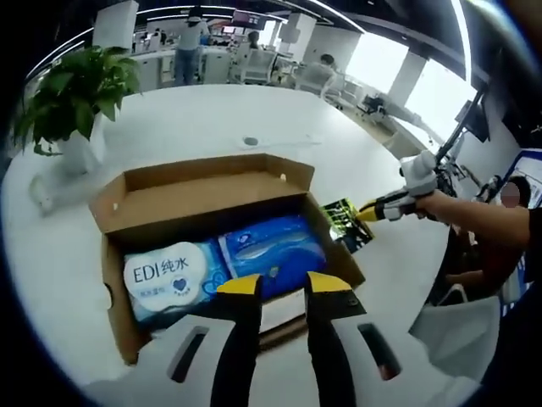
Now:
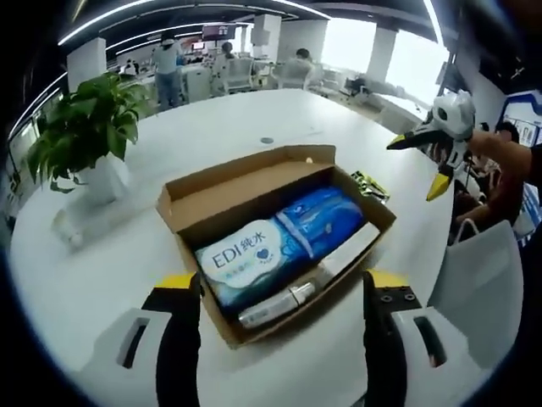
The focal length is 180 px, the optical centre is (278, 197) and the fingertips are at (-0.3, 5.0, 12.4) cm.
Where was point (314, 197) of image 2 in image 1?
[271, 226]
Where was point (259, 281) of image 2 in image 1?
[170, 311]
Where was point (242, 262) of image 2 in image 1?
[157, 286]
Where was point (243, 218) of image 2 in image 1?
[178, 233]
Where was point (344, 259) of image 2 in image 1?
[274, 318]
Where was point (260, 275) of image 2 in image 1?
[171, 305]
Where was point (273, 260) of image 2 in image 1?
[188, 295]
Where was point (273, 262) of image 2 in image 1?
[188, 297]
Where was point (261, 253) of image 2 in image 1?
[178, 282]
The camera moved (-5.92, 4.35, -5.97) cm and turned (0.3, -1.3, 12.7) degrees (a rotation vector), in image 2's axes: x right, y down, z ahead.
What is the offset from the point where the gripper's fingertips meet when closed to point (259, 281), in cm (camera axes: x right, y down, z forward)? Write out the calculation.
Same point in image 1: (170, 311)
Lens distortion: too large to triangulate
Depth ≈ 19.9 cm
Right of the camera ≈ -2.3 cm
Down from the camera ≈ 10.2 cm
Offset = (right, down, depth) − fingertips = (-2.3, 10.2, 19.9) − (-0.3, 5.0, 12.4) = (-2.0, 5.2, 7.5) cm
If I closed now, would that point be between the fingertips? no
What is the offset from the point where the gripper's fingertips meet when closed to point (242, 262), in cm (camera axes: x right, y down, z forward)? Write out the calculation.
Same point in image 1: (157, 286)
Lens distortion: too large to triangulate
Depth ≈ 20.7 cm
Right of the camera ≈ -4.4 cm
Down from the camera ≈ 8.0 cm
Offset = (right, down, depth) − fingertips = (-4.4, 8.0, 20.7) − (-0.3, 5.0, 12.4) = (-4.1, 3.0, 8.3) cm
If I closed now, would that point be between the fingertips? no
